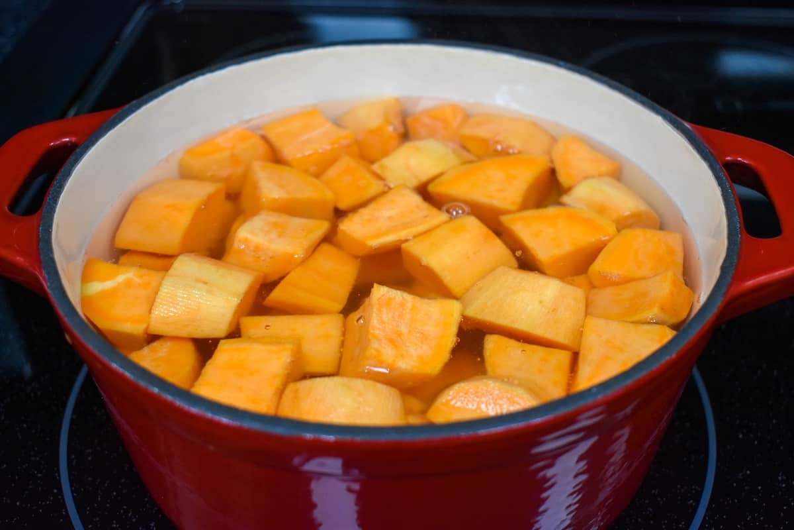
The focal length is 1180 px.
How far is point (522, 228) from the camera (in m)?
0.540
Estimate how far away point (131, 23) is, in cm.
72.4
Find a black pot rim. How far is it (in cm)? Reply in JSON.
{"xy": [386, 430], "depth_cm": 38.6}
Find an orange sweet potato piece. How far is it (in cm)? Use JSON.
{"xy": [527, 307], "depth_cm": 49.7}
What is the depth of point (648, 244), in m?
0.527
